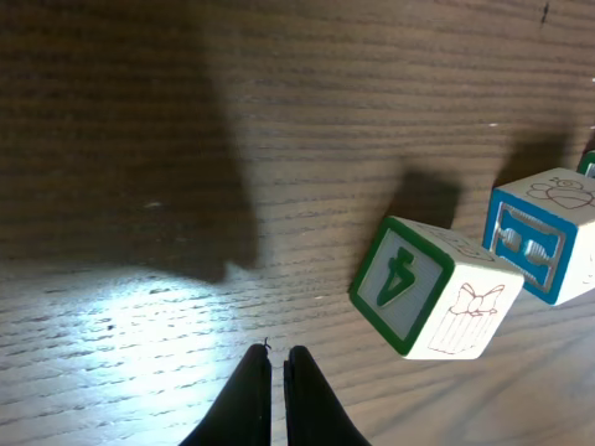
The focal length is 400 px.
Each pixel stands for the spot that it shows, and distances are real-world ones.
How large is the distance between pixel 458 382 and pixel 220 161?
0.155m

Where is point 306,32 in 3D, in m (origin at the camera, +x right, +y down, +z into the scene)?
(0.002, -0.042, 0.088)

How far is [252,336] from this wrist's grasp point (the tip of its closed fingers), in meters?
0.025

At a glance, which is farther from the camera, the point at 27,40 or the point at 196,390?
the point at 196,390

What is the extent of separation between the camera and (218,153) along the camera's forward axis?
9.1cm

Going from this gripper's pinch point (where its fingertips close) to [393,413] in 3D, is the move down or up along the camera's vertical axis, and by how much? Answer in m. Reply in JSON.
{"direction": "down", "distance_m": 0.047}

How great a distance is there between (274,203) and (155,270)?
0.034 m

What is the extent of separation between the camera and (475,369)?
0.186m

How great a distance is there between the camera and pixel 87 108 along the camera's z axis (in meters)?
0.075

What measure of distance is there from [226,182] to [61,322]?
0.050 metres

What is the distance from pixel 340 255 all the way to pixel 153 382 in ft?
0.209

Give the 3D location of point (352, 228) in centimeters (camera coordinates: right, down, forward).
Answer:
(1.6, 0.2, 11.7)

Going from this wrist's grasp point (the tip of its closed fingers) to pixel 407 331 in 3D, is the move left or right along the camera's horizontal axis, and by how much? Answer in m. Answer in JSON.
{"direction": "right", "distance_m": 0.034}

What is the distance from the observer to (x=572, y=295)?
0.415 feet

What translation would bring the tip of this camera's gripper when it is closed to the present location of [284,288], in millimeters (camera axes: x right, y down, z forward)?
(2, -15, 21)

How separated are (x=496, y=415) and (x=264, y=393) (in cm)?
19.4

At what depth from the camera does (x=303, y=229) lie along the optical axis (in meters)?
0.110

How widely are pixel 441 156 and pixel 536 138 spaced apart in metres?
0.040

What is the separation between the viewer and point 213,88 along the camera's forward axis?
0.276ft

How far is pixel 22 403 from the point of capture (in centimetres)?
9.5

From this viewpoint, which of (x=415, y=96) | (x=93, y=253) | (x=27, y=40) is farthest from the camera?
(x=415, y=96)

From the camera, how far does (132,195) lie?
0.086 metres

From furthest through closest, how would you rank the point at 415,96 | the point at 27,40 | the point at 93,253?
the point at 415,96, the point at 93,253, the point at 27,40

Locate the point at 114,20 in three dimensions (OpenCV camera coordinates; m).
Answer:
(-0.033, -0.037, 0.071)

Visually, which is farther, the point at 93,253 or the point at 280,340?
the point at 280,340

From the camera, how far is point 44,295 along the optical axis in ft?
0.283
